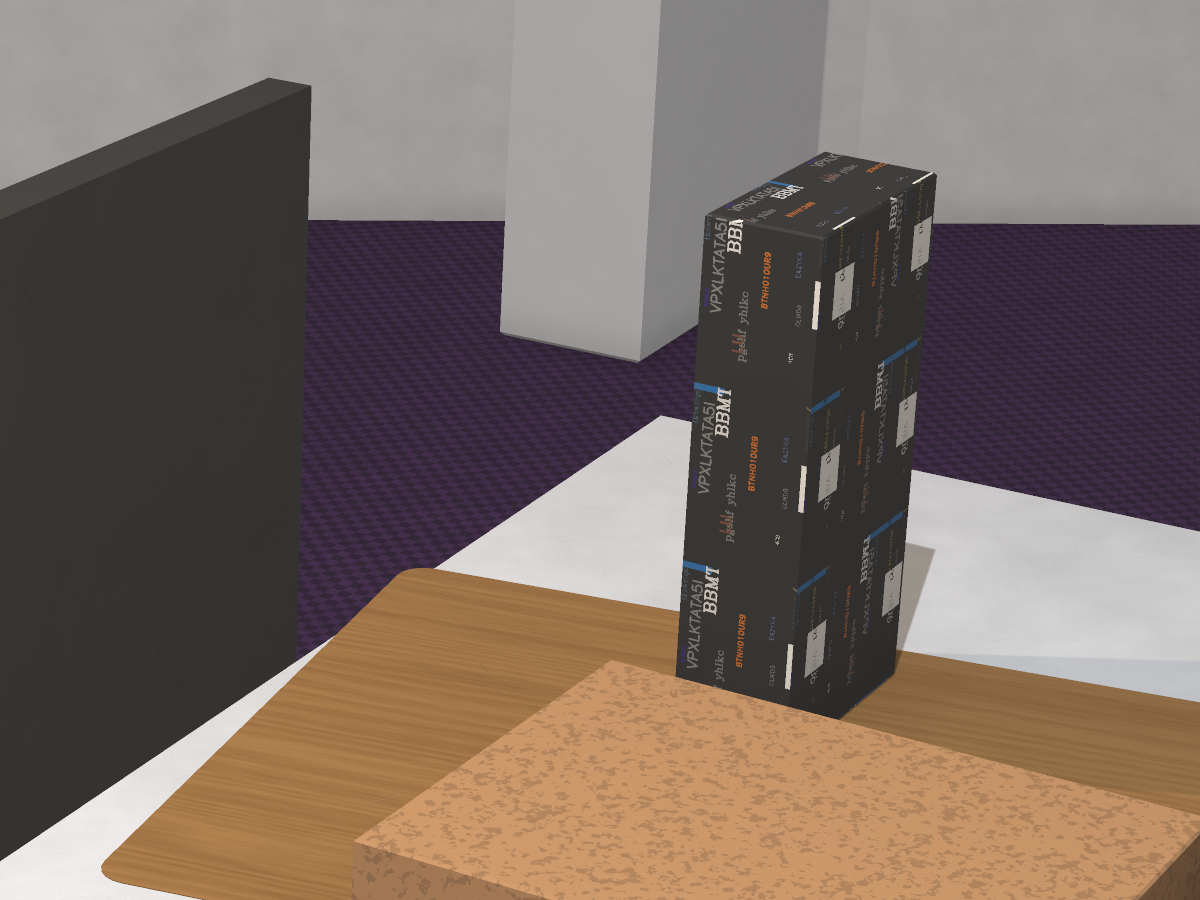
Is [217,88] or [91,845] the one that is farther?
[217,88]

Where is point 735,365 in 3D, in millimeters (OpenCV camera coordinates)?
(42, -26, 1198)

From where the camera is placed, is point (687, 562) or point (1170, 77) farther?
point (1170, 77)

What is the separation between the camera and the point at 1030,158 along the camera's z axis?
426.0cm

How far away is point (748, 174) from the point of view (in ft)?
12.915

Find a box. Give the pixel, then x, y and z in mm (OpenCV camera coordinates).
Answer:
[805, 433], at (63, -5, 1194)

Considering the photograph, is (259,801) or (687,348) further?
(687,348)

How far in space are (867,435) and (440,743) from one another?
16.7 centimetres

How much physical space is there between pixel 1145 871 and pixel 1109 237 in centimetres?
323.8

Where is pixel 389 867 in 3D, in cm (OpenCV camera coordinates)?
(-5.7, 11.2, 105.1)

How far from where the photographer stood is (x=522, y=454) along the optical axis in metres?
3.536

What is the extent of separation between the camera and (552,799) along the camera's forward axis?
1.083m

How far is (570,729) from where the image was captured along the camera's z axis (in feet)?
3.699

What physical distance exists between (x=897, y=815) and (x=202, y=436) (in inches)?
20.90

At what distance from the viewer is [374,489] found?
3.435 metres

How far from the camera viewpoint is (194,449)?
1543 mm

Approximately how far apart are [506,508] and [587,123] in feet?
1.602

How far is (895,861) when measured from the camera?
1059mm
